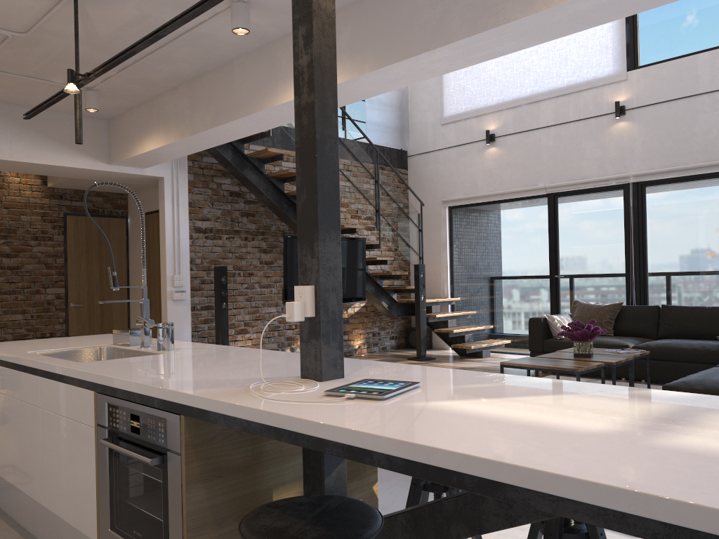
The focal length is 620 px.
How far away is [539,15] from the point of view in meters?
2.89

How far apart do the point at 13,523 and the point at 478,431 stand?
3.00 m

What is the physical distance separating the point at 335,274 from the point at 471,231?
6.91 m

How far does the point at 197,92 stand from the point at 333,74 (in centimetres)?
335

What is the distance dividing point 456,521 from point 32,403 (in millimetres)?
2054

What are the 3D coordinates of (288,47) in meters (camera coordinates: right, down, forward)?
(-0.47, -1.54, 4.14)

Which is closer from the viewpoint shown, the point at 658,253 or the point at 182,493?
the point at 182,493

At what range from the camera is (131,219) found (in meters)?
8.02

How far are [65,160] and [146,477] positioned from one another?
4.75 meters

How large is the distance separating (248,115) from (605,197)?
15.3 ft

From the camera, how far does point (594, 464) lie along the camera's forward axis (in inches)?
39.6

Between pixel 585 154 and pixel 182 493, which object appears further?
pixel 585 154

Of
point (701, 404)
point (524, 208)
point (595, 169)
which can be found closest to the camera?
point (701, 404)

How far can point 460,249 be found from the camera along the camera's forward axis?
345 inches

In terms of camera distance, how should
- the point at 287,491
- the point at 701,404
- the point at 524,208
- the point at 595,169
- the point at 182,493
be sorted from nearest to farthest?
1. the point at 701,404
2. the point at 182,493
3. the point at 287,491
4. the point at 595,169
5. the point at 524,208

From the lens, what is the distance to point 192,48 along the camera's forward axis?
434 cm

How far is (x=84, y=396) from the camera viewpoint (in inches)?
91.1

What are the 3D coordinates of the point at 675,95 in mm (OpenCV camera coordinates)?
(3387, -1971, 6667)

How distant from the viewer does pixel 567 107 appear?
7542mm

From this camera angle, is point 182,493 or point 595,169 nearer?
point 182,493

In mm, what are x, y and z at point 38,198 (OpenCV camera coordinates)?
(-3776, -953, 7335)

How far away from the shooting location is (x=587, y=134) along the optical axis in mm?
7368

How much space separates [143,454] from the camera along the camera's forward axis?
198cm
